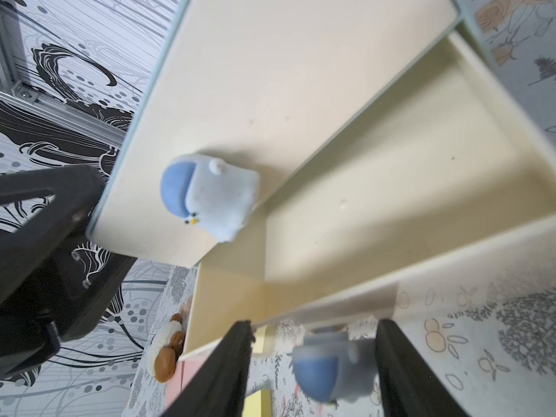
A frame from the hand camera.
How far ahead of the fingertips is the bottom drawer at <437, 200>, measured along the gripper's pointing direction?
Looks like 33 mm.
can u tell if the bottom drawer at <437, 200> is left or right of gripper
It's right for the bottom drawer at <437, 200>.
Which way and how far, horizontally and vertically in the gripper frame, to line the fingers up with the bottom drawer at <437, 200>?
Move 52 mm to the right and 35 mm up.
